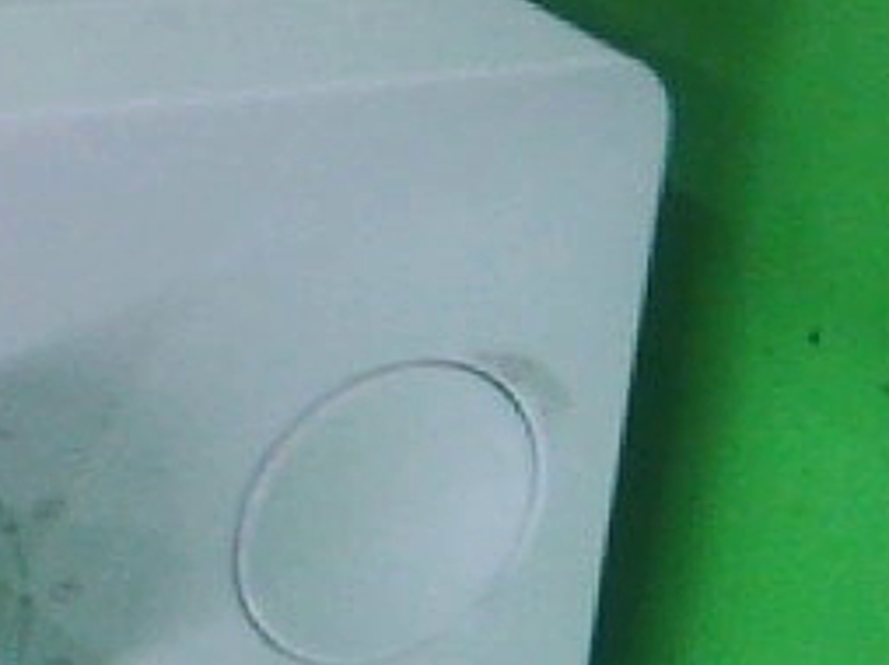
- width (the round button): 3 centimetres
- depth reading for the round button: 17 centimetres
